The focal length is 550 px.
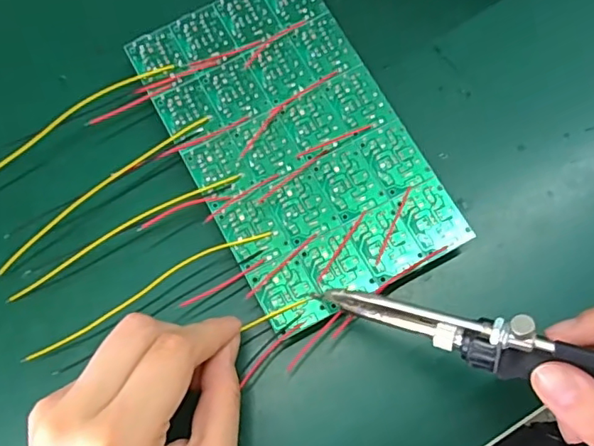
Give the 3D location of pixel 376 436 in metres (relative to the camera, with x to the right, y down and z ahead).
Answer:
(0.037, 0.099, 0.245)

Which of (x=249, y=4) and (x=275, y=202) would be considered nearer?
(x=275, y=202)

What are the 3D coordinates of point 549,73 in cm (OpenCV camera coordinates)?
(13.3, -7.7, 30.0)

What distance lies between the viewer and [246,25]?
0.972 ft

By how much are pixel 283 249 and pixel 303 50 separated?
4.17 inches

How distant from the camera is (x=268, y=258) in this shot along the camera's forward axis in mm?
253

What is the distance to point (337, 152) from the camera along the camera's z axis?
27.1cm

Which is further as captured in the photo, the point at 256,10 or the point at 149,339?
the point at 256,10

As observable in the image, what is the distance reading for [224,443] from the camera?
207 millimetres

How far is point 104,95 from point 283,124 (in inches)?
3.65

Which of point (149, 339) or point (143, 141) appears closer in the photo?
point (149, 339)

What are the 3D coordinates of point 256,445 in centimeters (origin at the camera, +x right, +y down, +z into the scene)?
(-1.8, 10.1, 23.7)

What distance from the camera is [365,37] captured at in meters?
0.306

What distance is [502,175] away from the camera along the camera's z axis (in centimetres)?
28.0

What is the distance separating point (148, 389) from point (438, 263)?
143 mm

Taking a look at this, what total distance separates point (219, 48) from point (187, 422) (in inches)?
7.36

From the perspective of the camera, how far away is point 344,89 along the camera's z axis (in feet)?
0.927

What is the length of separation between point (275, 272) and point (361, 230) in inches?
1.77

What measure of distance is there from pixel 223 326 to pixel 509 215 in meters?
0.150

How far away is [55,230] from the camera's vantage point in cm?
27.0

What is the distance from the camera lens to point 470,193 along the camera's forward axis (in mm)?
276

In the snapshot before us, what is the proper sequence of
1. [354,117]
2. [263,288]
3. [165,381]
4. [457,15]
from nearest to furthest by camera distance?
[165,381] < [263,288] < [354,117] < [457,15]

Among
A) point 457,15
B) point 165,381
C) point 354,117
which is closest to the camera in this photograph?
point 165,381
